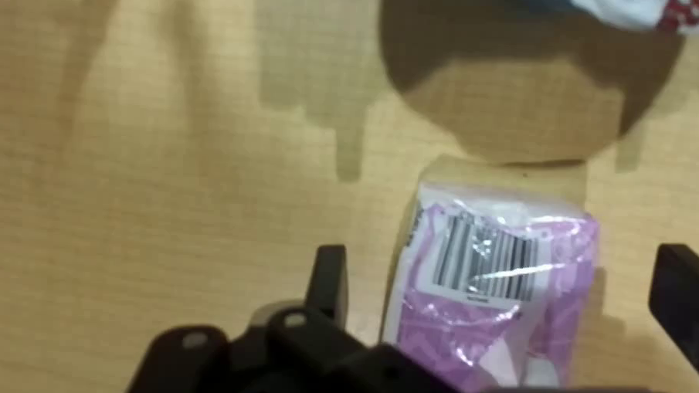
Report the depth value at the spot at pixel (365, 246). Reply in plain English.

The camera is separated from the spot at pixel (365, 246) by 20.0 centimeters.

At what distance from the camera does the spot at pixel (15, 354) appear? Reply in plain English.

From the lens, the spot at pixel (15, 354) is about 21.4 centimeters away.

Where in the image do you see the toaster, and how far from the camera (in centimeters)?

This image doesn't seem to have a toaster in it.

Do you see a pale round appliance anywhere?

no

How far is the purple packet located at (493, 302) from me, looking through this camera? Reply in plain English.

The distance between the lens and the purple packet located at (493, 302) is 17.8 centimeters.

